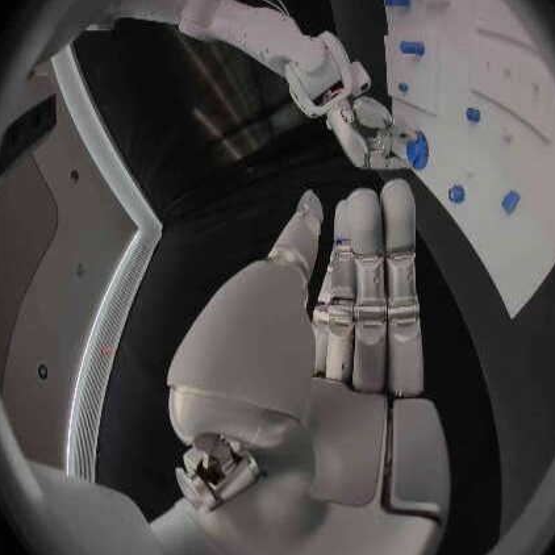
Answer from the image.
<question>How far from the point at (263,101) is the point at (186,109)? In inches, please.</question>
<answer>Approximately 19.4 inches.</answer>
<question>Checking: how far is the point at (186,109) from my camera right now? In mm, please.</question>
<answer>Approximately 852 millimetres.</answer>
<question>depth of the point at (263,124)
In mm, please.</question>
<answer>Approximately 953 millimetres.</answer>
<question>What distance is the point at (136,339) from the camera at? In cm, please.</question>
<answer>Approximately 98.9 centimetres.</answer>
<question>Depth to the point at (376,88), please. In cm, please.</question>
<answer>Approximately 29.6 centimetres.</answer>
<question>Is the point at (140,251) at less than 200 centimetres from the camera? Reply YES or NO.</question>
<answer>YES.</answer>
